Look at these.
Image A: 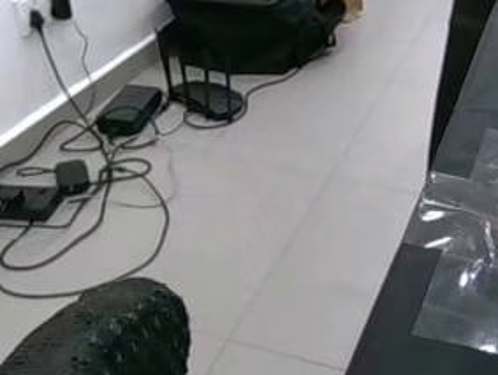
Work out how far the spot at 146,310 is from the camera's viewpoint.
I'd estimate 3 inches.
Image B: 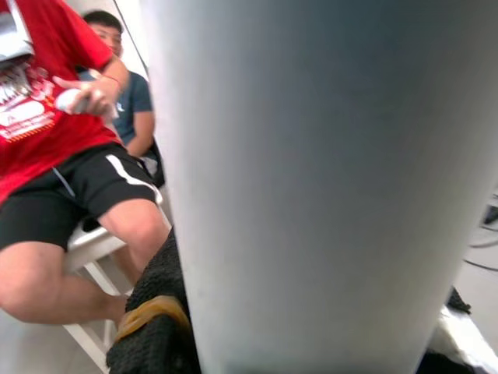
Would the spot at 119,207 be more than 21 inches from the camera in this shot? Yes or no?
yes
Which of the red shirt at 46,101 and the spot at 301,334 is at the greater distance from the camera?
The red shirt at 46,101 is deeper.
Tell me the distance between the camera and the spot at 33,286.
The camera is 26 inches from the spot at 33,286.
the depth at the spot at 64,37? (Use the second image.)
Roughly 34 inches.
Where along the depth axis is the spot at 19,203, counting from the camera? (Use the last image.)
Somewhere near 31 inches.
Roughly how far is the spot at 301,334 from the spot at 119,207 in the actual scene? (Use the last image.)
About 31 inches apart.
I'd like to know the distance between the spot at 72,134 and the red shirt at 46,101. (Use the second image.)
I get 4 inches.
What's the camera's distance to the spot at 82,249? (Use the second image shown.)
Maybe 32 inches.
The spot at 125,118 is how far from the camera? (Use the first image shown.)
The depth is 66 inches.
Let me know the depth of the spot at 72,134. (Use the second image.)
Maybe 35 inches.
